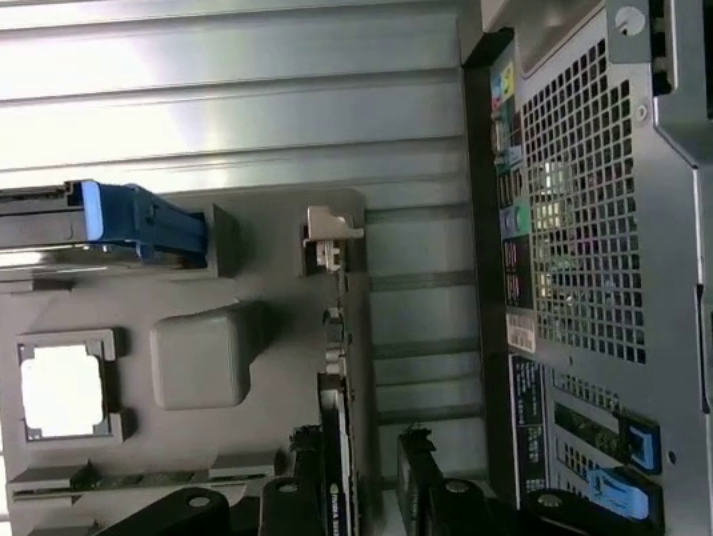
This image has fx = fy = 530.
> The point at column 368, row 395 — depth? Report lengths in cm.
about 30.6 centimetres
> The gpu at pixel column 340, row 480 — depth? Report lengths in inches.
about 8.8 inches
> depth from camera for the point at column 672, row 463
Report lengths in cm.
about 16.1 centimetres
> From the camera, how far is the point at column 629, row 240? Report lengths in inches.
about 7.0 inches
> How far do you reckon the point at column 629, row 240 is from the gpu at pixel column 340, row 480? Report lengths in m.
about 0.149 metres
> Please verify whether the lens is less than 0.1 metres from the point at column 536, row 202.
nope
